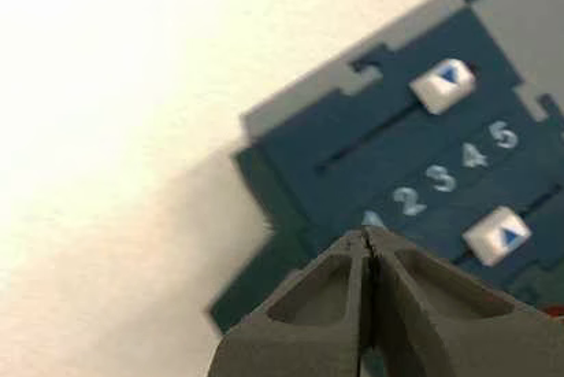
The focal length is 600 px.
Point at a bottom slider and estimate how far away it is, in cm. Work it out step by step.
Location: (497, 237)
Endpoints: (474, 252), (521, 217)
Size in pixels = sqrt((521 - 474)^2 + (252 - 217)^2) = 59 px
Real size ≈ 2.0 cm
Depth = focal length * real size / size in pixels = 600 * 2.0 / 59 = 20.3 cm
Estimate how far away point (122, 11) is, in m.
0.229
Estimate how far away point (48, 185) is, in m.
0.216
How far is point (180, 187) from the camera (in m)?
0.217
